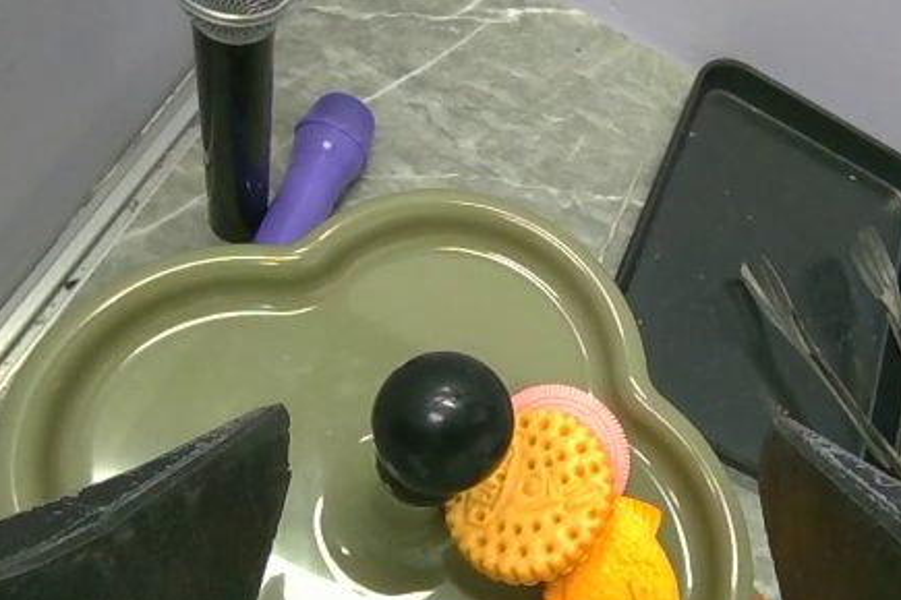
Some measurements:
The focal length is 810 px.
Looking at the image, how far left or right of the fingertips is the microphone? Give it in millimeters. Use a full sentence.
Measured sideways from the fingers, the position of the microphone is 144 millimeters left.
Along the approach direction, how far must the gripper still advance to reach the black knob? Give it in millimeters. Use a full sentence.
Along where the gripper points, the separation between its tips and the black knob is 7 millimeters.
Is the orange round biscuit within a radius of 40 millimeters around the gripper fingertips?
Nope.
Could you estimate how far the orange fish pastry is from the fingertips of the gripper? Give it in millimeters. Use a full sentence.
Distance from the claw tips to the orange fish pastry is estimated at 88 millimeters.
Say whether the purple handle is less than 700 millimeters from the pincer tips.
Yep.
